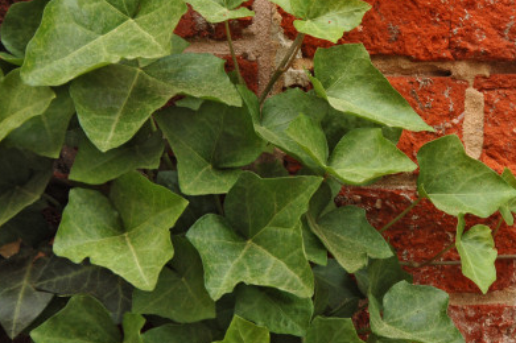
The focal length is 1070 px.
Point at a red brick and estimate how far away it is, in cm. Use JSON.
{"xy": [481, 15], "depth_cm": 57.9}
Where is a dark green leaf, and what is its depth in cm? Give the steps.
Position in the image: (122, 228)
Endpoints: (57, 231), (174, 222)
Apparent size = sqrt((174 - 57)^2 + (231 - 222)^2) = 117 px
Actual size ≈ 5.2 cm
Depth = focal length * actual size / apparent size = 1070 * 5.2 / 117 = 47.6 cm
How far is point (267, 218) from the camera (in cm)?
48.2
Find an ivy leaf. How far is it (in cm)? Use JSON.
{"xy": [100, 13], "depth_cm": 46.8}
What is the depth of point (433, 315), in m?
0.521
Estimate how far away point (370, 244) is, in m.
0.515
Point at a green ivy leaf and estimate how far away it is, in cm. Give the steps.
Position in the image: (144, 94)
Endpoints: (77, 112), (223, 70)
Apparent size = sqrt((223 - 77)^2 + (112 - 70)^2) = 152 px
Actual size ≈ 6.8 cm
Depth = focal length * actual size / apparent size = 1070 * 6.8 / 152 = 47.9 cm
